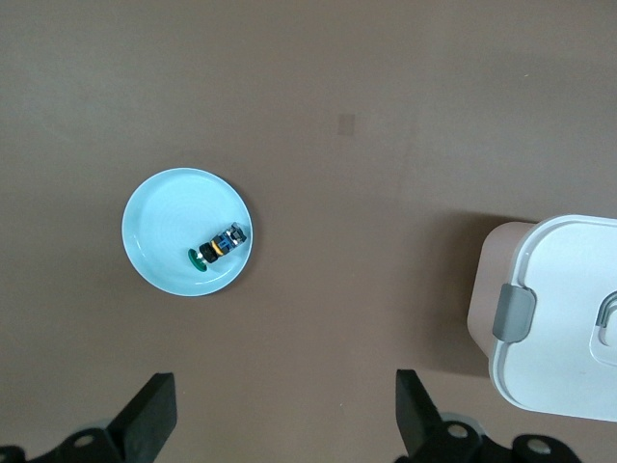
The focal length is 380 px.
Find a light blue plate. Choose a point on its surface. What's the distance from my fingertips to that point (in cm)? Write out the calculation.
Where the fingertips would meet: pixel (288, 377), depth ≈ 16.4 cm
Light blue plate: pixel (180, 206), depth ≈ 53.7 cm
Forward = object depth - fingertip depth = 53.7 - 16.4 = 37.3 cm
Right of the fingertips ≈ -17.8 cm
Down from the fingertips ≈ -10.4 cm
Total distance = √(forward² + right² + down²) = √(37.3² + (-17.8)² + (-10.4)²) = 42.6 cm
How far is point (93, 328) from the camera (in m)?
0.566
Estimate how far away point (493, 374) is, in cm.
43.4
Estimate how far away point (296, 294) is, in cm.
56.4
